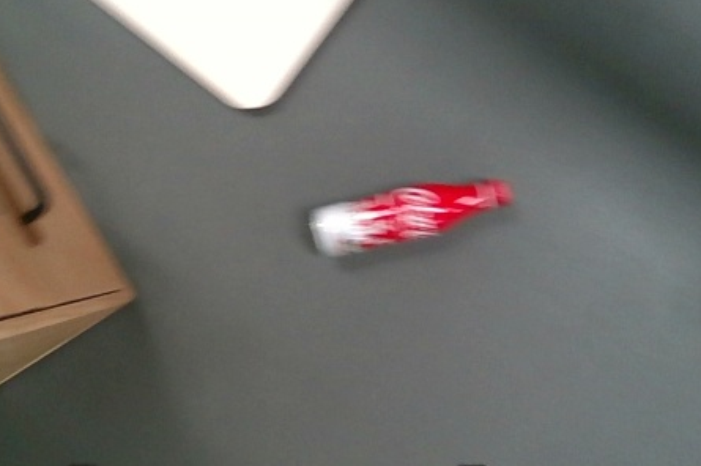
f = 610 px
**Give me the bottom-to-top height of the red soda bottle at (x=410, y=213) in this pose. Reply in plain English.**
It stands 44 mm high.

